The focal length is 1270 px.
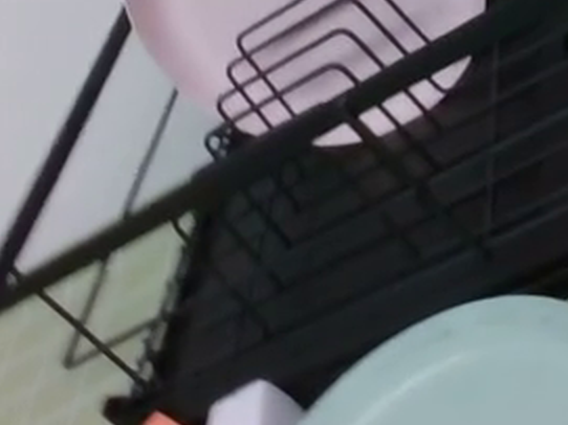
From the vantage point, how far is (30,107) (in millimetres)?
857

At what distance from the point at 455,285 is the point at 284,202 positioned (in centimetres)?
16.8

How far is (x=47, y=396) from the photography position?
70.8 cm

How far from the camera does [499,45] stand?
65.6 cm

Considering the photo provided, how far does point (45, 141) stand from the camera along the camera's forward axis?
2.862 feet

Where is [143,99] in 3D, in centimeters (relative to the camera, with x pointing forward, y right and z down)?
(83.6, -9.1, -7.4)

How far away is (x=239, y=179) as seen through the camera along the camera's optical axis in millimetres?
519

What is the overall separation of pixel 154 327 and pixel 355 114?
18.4cm

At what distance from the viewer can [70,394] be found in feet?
2.28

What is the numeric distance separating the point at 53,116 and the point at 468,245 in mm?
417

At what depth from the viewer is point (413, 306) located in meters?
0.54

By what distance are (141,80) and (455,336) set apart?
0.37 meters

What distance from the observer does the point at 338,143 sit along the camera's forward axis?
2.233 feet

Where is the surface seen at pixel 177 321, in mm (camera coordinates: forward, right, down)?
(665, -55, 56)

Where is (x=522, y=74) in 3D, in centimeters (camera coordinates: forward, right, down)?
(62.6, 11.9, -6.9)

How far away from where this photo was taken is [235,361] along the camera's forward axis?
60.1cm

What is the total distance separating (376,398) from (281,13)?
0.771 feet
